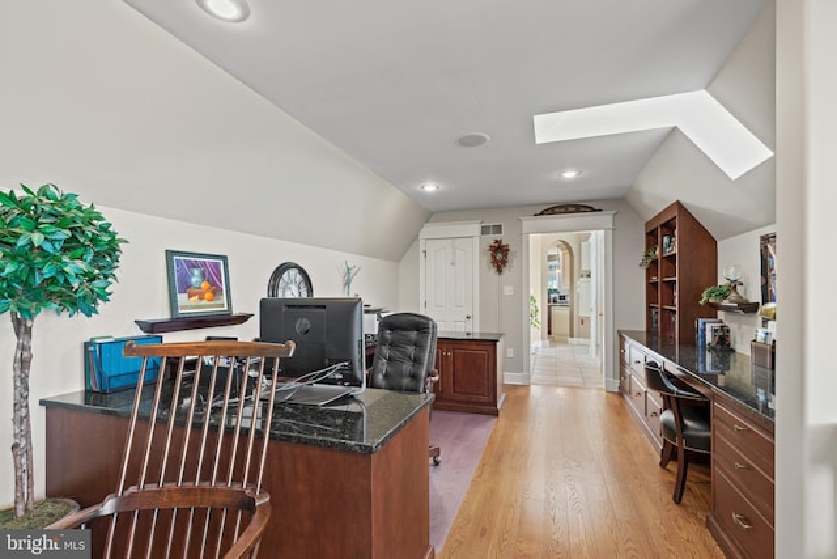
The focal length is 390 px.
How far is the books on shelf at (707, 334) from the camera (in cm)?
343.9
